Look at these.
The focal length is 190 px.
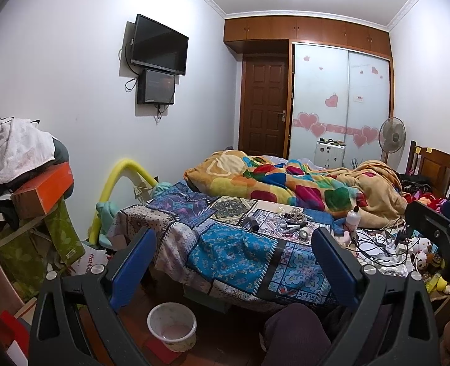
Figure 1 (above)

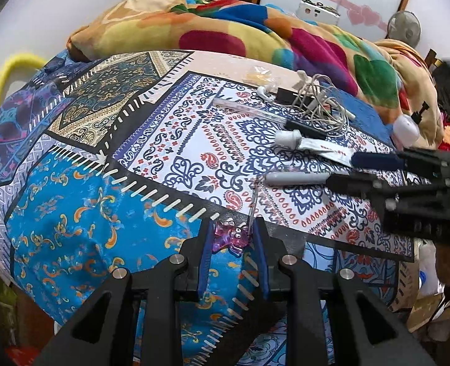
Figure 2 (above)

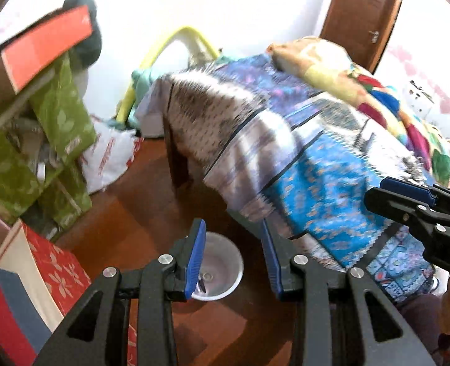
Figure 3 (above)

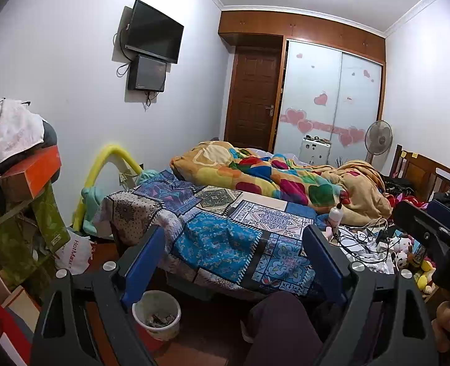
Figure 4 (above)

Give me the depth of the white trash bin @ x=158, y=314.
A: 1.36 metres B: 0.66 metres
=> B
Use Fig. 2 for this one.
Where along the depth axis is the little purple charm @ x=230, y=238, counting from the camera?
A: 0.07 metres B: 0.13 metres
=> B
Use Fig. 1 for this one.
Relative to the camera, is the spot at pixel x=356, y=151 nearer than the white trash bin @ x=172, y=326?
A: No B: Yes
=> A
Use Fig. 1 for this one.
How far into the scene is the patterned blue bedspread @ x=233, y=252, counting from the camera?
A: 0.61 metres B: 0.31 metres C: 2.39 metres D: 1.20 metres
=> A
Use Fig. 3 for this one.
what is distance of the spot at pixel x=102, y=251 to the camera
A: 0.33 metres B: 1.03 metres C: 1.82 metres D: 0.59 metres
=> D
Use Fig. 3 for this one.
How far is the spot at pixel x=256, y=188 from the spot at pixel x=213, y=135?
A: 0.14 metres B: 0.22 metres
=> A
